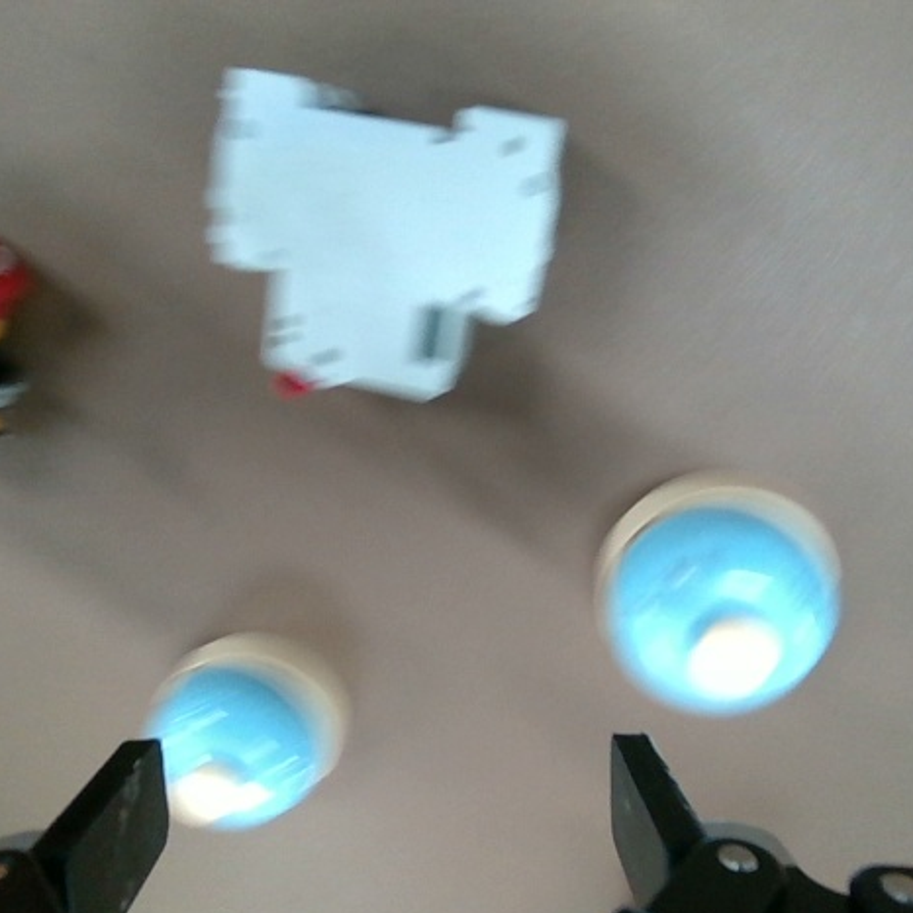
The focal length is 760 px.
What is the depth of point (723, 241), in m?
0.193
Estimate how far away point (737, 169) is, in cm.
18.6
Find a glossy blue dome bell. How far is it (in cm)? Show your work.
Location: (718, 573)
Opposite edges: (720, 479), (720, 714)
Size in the image = 714 - 479 = 235 px
Real size ≈ 6.5 cm
Depth = focal length × real size / size in the image = 760 × 6.5 / 235 = 21.0 cm
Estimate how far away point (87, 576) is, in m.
0.271
